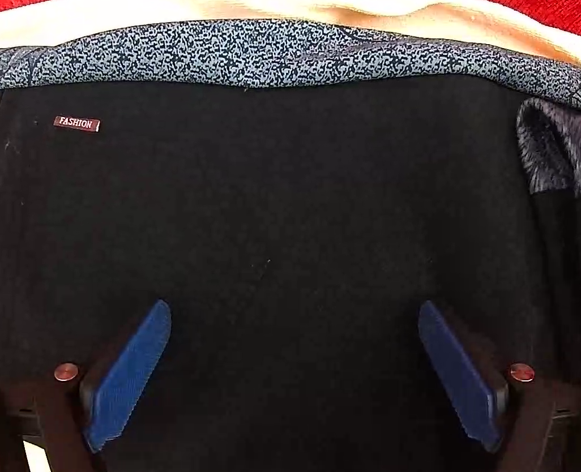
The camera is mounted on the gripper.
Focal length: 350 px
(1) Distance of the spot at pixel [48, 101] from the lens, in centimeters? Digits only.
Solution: 13.2
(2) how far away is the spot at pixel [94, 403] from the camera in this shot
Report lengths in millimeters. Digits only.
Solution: 66
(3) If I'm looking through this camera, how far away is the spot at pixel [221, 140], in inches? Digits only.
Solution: 5.0
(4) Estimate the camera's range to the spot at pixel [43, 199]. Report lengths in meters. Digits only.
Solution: 0.123
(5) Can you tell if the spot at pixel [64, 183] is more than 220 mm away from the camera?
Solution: No.
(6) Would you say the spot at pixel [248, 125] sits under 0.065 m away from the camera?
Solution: No.
